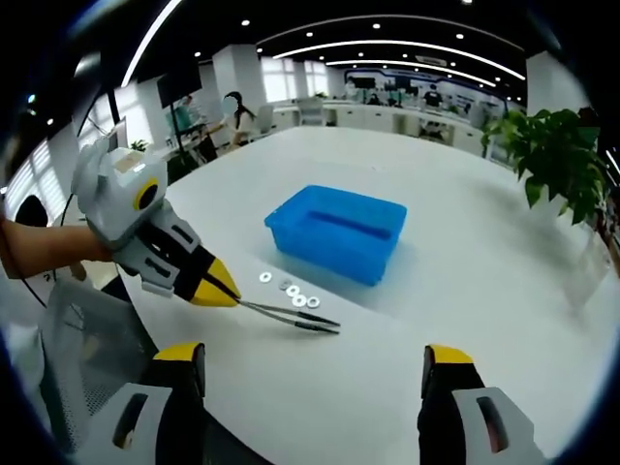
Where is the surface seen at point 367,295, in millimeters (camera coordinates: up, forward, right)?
(-56, 228, 64)

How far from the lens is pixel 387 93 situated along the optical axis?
3.90 metres

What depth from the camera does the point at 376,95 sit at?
4.01 meters

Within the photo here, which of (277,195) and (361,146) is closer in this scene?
(277,195)

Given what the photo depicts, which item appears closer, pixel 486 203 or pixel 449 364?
pixel 449 364

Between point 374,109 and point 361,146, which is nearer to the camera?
point 361,146

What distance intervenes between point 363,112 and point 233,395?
9.274 feet

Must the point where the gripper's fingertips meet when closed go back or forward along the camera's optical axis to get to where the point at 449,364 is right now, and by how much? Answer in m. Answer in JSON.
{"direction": "back", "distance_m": 0.057}

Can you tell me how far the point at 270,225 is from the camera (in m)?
0.26

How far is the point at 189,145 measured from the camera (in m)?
1.66

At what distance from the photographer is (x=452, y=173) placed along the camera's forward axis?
47.9 centimetres

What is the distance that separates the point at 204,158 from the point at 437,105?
16.419 feet

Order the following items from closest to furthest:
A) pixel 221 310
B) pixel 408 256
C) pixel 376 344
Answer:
pixel 376 344
pixel 221 310
pixel 408 256

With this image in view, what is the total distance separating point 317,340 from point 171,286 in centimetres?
14.9

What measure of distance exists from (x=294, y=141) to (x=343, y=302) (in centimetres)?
76.3

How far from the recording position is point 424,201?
0.37 meters

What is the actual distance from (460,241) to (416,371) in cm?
23.0

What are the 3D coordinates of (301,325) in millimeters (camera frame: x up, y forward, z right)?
(-80, 204, -11)

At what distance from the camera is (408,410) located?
0.419 feet

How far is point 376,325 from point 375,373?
5.4cm

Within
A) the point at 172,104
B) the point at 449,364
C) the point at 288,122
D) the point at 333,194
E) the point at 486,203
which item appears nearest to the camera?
the point at 449,364

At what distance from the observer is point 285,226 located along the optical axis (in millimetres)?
250

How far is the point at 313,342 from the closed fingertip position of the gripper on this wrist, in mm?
76

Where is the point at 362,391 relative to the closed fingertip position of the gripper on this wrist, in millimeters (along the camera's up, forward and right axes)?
(-70, 25, 42)

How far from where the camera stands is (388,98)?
13.091 feet

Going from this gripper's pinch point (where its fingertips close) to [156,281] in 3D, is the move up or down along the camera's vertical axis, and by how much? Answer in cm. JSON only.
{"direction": "up", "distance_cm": 3.3}

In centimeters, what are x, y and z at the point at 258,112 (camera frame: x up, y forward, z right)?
(161.3, 199.7, -64.6)
